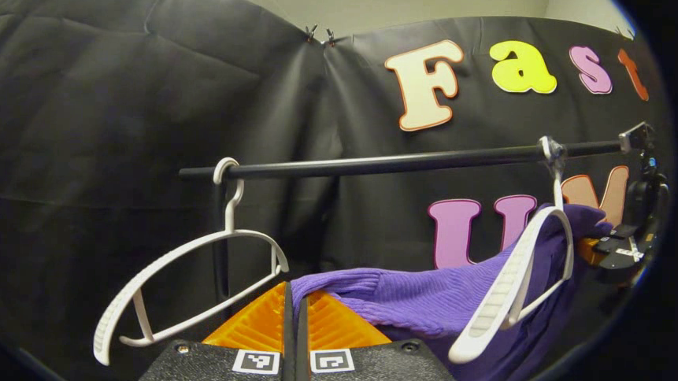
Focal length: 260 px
[INFO] camera proximity the surface at (458,242) vs the surface at (127,22): the surface at (127,22)
[INFO] line length the black rail at (392,163) to the surface at (217,283): 23 cm
[INFO] the black rail at (392,163) distance from viewpoint: 22 cm
